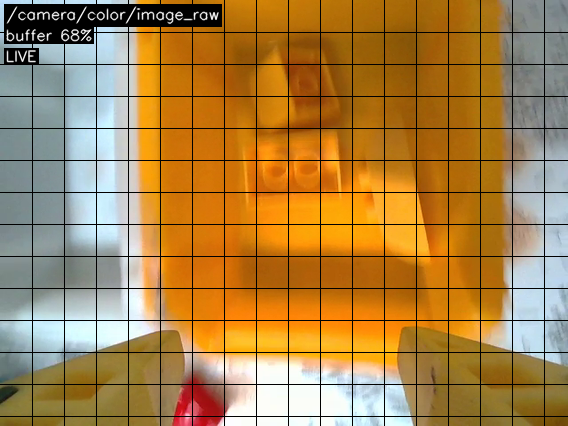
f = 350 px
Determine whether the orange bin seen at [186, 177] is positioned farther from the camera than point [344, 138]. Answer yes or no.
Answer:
no
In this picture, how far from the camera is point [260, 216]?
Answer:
19.6 cm
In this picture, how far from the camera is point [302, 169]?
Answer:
17.2 cm
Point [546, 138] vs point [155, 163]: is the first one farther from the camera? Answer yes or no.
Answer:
yes
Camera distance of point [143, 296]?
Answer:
13.2 cm
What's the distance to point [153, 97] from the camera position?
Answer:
12.6 cm
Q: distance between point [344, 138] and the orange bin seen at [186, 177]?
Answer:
8.9 cm
